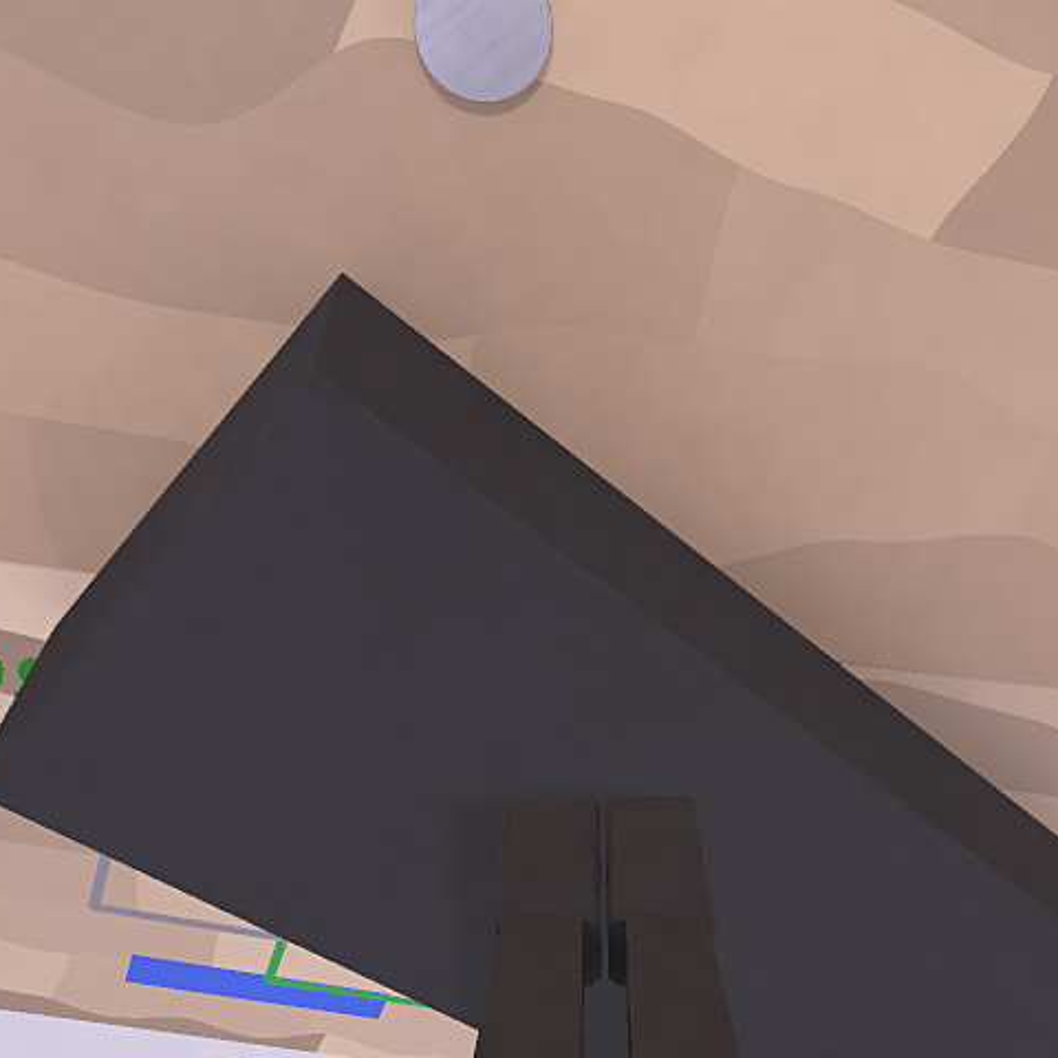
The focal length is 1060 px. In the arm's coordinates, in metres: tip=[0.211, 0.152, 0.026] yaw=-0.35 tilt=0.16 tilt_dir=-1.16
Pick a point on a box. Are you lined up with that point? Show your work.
Box: at (497, 657)
Where the gripper would land: (572, 649)
Gap right in the picture ≈ -0.009 m
Gap up in the picture ≈ 0.000 m
Picture right, in the arm's axes = (cos(yaw), sin(yaw)) = (cos(-0.35), sin(-0.35)) = (0.939, -0.343)
Picture up, in the arm's axes = (-sin(yaw), cos(yaw)) = (0.343, 0.939)
Move = gap right * picture right + gap up * picture up = -0.009 * (0.939, -0.343) + 0.000 * (0.343, 0.939) = (-0.008, 0.003) m
Target = tip + move = (0.211, 0.152) + (-0.008, 0.003) = (0.203, 0.155) m
Length of the move = sqrt((-0.008)^2 + 0.003^2) = 0.009 m
Lined up (within 0.02 m)? 0.009 < 0.02, so yes
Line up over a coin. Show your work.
Coin: at (483, 45)
Where the gripper would land: (572, 649)
Gap right in the picture ≈ -0.006 m
Gap up in the picture ≈ 0.071 m
Picture right, in the arm's axes = (cos(yaw), sin(yaw)) = (cos(-0.35), sin(-0.35)) = (0.939, -0.343)
Picture up, in the arm's axes = (-sin(yaw), cos(yaw)) = (0.343, 0.939)
Move = gap right * picture right + gap up * picture up = -0.006 * (0.939, -0.343) + 0.071 * (0.343, 0.939) = (0.019, 0.069) m
Target = tip + move = (0.211, 0.152) + (0.019, 0.069) = (0.230, 0.221) m
Length of the move = sqrt(0.019^2 + 0.069^2) = 0.072 m
Lined up already (within 0.02 m)? 0.072 >= 0.02, so no
